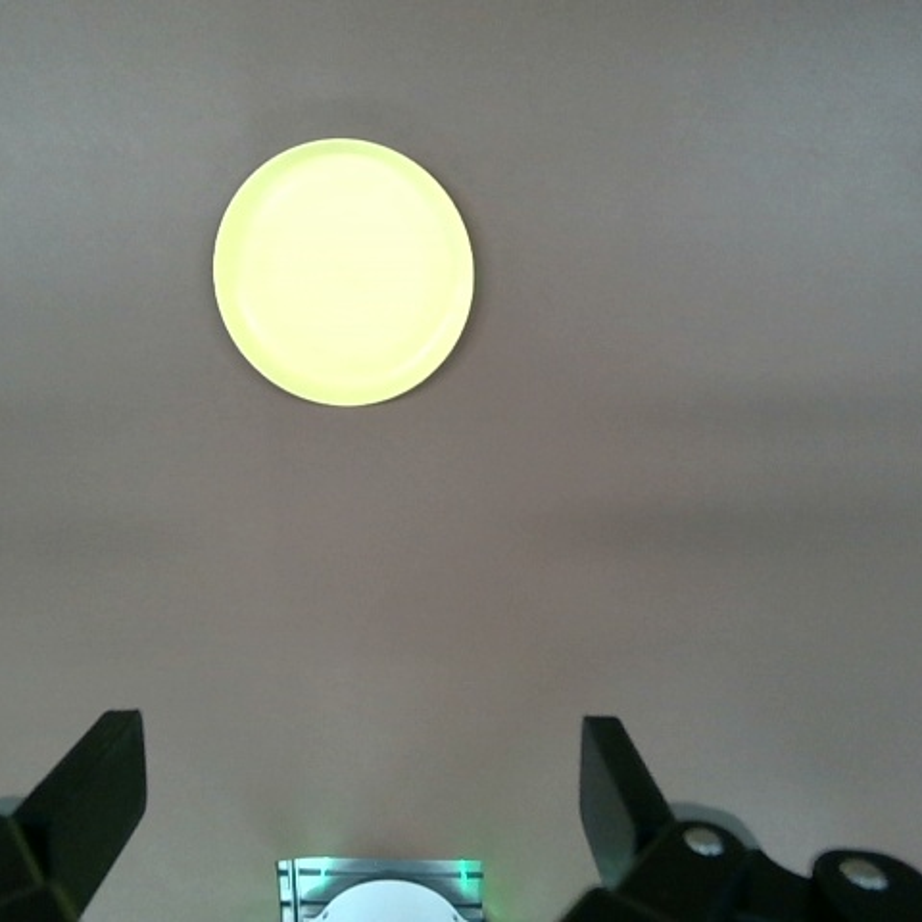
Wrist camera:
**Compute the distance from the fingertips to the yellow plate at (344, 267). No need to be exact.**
429 millimetres from the fingertips.

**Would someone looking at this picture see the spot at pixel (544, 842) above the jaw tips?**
No.

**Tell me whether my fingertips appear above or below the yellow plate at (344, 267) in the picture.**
The fingertips appear below the yellow plate at (344, 267) in the picture.

